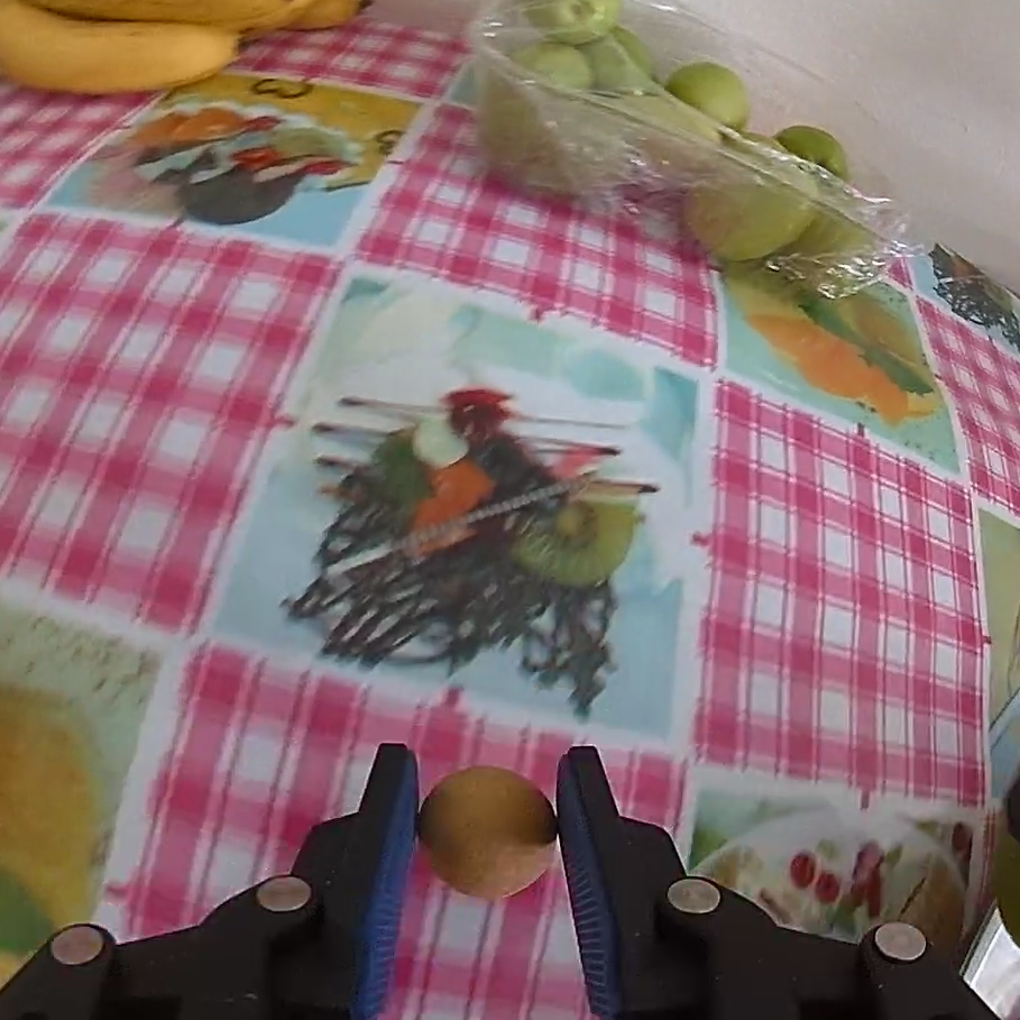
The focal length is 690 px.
**To grasp the small round brown fruit at (481, 823), what opening width is needed? Answer in cm. Digits only.**
2.4

**What is the Euclidean distance between the small round brown fruit at (481, 823) and the plate at (1000, 970)? Answer in cm. Digits only.**
20.3

**Tell me the distance from the camera to the green fruit at (713, 89). Answer in cm. Digits only.**
23.5

